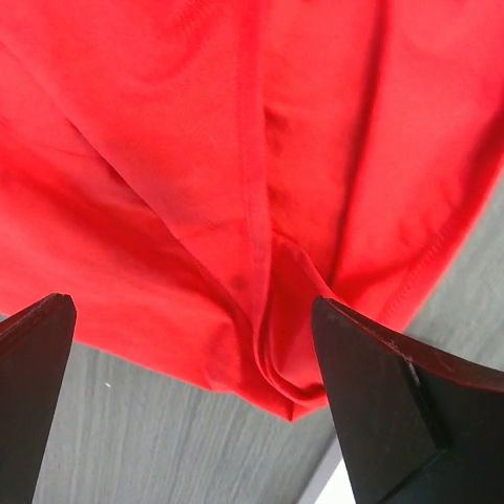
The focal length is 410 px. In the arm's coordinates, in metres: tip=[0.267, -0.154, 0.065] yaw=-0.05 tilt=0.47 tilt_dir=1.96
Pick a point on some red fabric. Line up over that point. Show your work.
Red fabric: at (196, 167)
Where the gripper would land: (212, 256)
Error right in the picture ≈ -0.006 m
Error up in the picture ≈ 0.041 m
Picture right, in the arm's axes = (cos(yaw), sin(yaw)) = (cos(-0.05), sin(-0.05)) = (0.999, -0.050)
Picture up, in the arm's axes = (-sin(yaw), cos(yaw)) = (0.050, 0.999)
Move = error right × picture right + error up × picture up = -0.006 × (0.999, -0.050) + 0.041 × (0.050, 0.999) = (-0.004, 0.041) m
Target = tip + move = (0.267, -0.154) + (-0.004, 0.041) = (0.263, -0.113) m
Length of the move = √((-0.004)² + 0.041²) = 0.041 m
Lined up before the move (within 0.02 m)? 0.041 ≥ 0.02, so no
